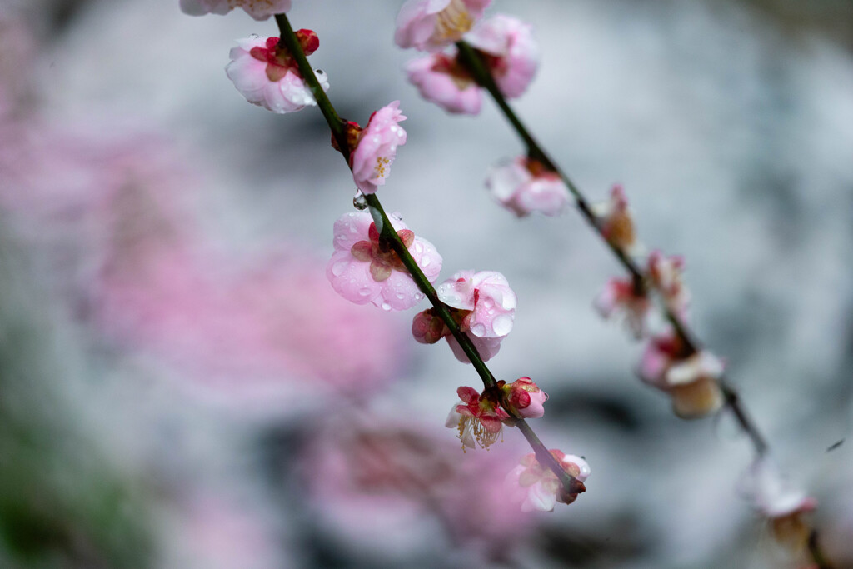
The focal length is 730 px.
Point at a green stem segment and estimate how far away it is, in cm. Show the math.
Position in the image: (409, 259)
Edges: (276, 17), (569, 491)
Apparent size = √((569 − 276)² + (491 − 17)²) = 557 px
Real size ≈ 12.5 cm
Distance from the camera = focal length × real size / apparent size = 730 × 12.5 / 557 = 16.4 cm
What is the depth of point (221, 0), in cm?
15.7
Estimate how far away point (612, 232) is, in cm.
17.6
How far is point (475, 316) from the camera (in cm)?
16.7
